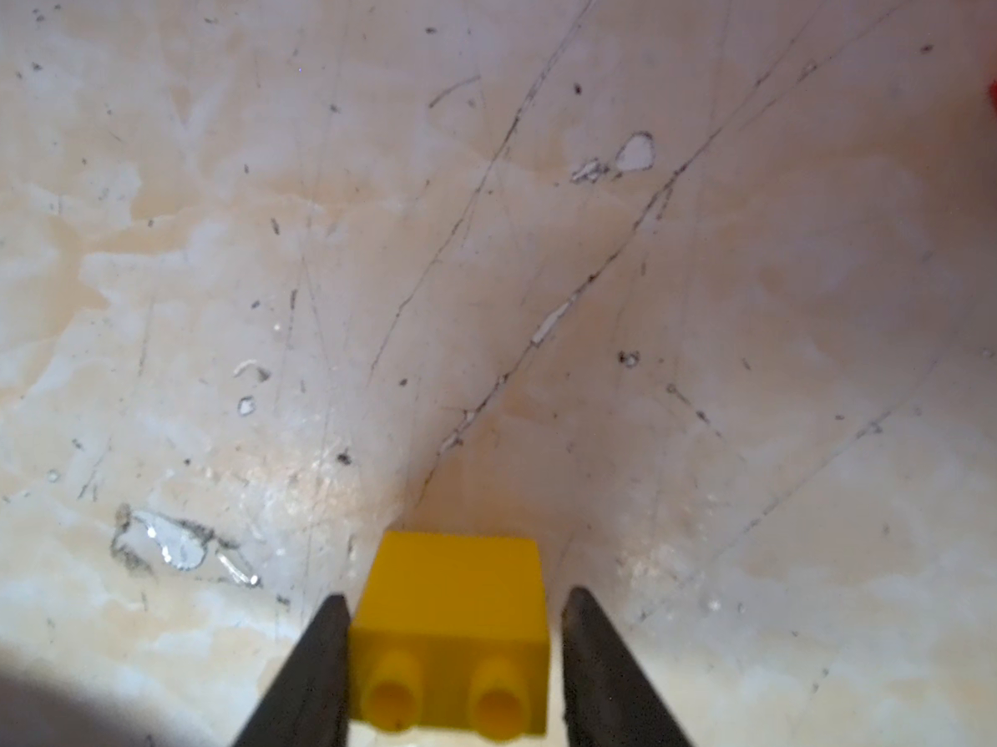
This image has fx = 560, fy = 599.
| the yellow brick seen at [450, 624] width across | 0.031 m |
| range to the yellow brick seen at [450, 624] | 0.088 m |
